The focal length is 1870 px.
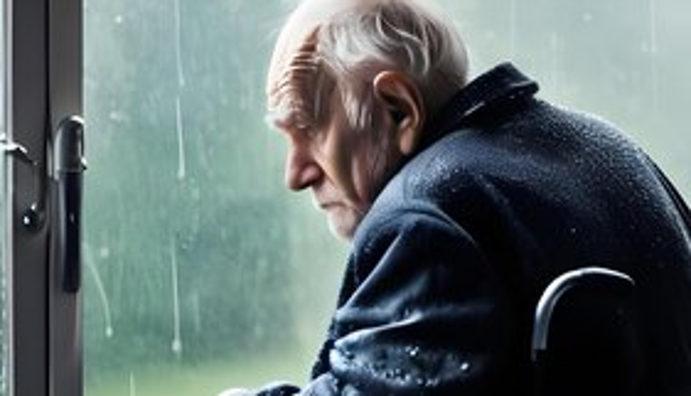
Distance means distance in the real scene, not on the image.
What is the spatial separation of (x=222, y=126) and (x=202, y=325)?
12.2 inches

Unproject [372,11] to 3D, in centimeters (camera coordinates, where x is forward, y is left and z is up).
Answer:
(220, -3, 22)

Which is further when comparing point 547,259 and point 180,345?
point 180,345

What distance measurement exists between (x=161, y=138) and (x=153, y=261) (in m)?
0.19

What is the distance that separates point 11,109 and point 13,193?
0.40ft

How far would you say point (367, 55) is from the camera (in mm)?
2165

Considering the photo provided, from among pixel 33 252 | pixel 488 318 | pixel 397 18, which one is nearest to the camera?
pixel 488 318

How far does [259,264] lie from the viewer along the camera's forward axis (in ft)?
9.61

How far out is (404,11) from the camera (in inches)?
86.6

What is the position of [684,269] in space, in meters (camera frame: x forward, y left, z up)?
(2.00, -0.37, -0.08)

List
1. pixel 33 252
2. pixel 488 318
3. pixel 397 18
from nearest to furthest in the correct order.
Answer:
pixel 488 318 < pixel 397 18 < pixel 33 252

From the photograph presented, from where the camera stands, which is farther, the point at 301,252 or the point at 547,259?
the point at 301,252

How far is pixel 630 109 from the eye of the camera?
3138 mm

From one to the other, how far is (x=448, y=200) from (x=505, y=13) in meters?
1.16

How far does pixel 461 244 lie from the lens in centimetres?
187

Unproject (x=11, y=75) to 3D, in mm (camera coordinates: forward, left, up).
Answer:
(2766, 488, 180)

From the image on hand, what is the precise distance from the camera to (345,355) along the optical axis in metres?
1.91

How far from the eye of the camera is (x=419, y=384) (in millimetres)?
1851

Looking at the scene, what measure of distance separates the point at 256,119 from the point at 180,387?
0.43 metres

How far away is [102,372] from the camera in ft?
9.35

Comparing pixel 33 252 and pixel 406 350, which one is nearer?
pixel 406 350

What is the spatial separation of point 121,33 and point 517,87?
0.92 m

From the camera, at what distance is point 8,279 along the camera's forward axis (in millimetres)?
2786
